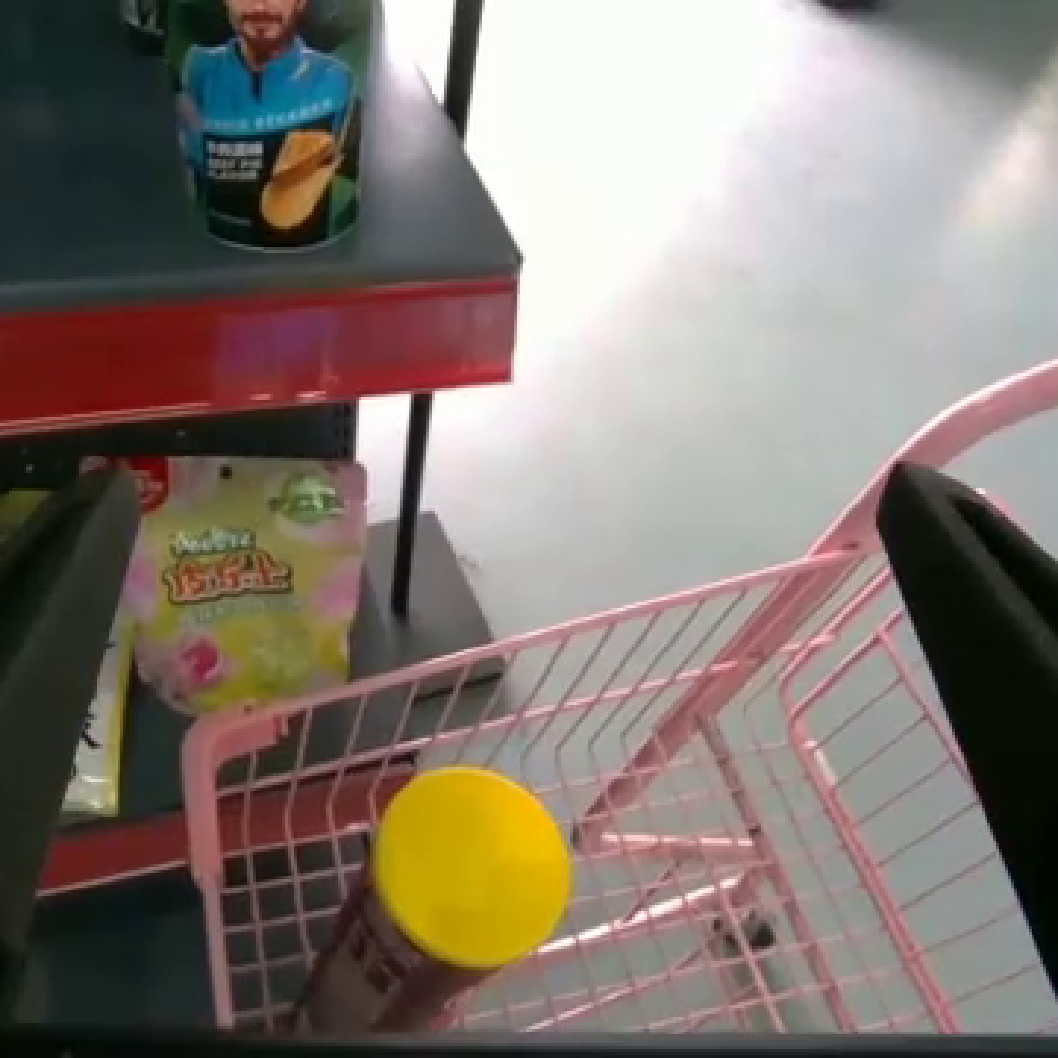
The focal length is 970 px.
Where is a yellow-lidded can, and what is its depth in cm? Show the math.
Position in the image: (462, 894)
Endpoints: (360, 883), (521, 957)
Size in pixels = sqrt((521 - 360)^2 + (957 - 883)^2) = 177 px
Physical size ≈ 5.8 cm
Depth = focal length * physical size / size in pixels = 970 * 5.8 / 177 = 31.8 cm
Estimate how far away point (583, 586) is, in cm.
148.5
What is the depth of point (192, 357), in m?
0.324
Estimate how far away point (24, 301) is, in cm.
30.9
